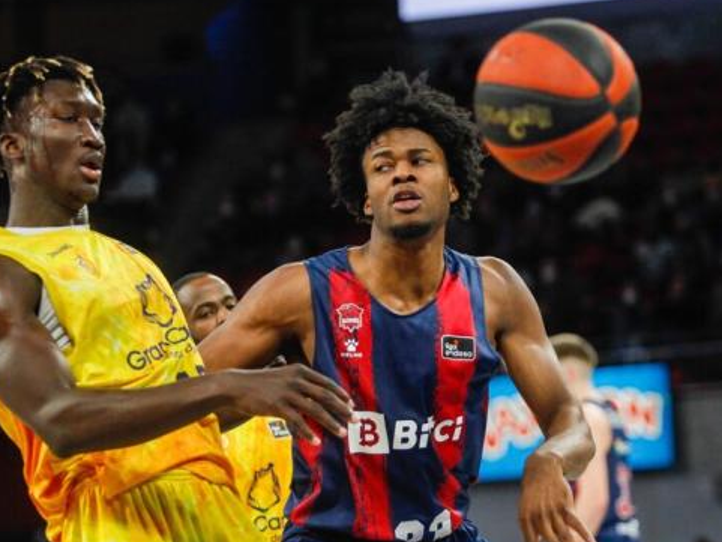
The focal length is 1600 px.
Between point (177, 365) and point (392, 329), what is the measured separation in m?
0.83

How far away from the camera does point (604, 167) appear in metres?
7.48

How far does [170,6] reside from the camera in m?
22.0

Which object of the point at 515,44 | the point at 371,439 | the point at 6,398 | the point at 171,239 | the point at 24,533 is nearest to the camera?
the point at 6,398

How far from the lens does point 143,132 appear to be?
19877 mm

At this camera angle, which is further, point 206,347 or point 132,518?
point 206,347

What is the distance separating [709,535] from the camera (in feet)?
43.7

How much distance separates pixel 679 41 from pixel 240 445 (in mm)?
16151

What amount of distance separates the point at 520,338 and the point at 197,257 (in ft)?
42.0

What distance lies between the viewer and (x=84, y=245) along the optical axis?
3704 millimetres

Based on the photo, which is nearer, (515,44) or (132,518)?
(132,518)

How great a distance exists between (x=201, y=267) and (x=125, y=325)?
510 inches

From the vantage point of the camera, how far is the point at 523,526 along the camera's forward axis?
3.78 meters

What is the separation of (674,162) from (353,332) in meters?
14.2

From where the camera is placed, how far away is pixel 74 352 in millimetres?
3553

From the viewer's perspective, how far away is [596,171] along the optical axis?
7520mm

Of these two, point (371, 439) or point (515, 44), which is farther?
point (515, 44)

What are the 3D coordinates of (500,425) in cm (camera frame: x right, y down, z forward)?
(115, 127, 1328)

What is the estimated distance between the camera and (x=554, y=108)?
7.37 metres

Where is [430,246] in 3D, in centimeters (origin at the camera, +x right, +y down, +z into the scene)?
(19, -7, 446)

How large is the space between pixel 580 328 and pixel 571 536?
9.89 metres

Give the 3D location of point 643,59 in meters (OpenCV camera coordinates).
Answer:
(3.58, -2.69, 20.46)

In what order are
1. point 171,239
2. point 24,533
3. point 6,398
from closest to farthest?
point 6,398 → point 24,533 → point 171,239
